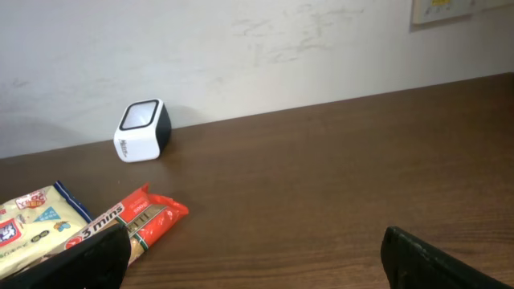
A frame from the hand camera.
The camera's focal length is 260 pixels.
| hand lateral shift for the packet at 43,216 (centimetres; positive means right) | -30 |
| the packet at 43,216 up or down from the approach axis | down |
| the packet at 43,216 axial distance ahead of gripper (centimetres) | 22 |
